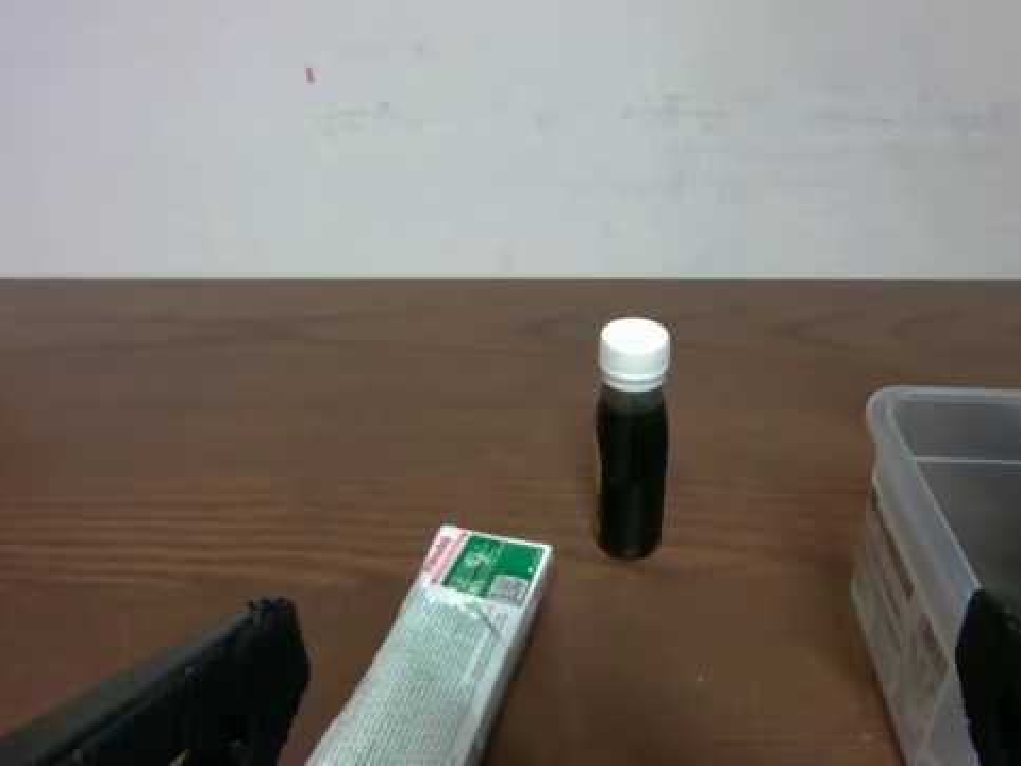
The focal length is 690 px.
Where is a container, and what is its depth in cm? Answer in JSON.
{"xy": [1009, 467], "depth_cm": 29.3}
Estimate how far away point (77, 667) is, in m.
0.278
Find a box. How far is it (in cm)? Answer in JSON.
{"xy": [420, 713], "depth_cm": 23.3}
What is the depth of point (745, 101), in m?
0.543
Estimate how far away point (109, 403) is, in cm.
43.8
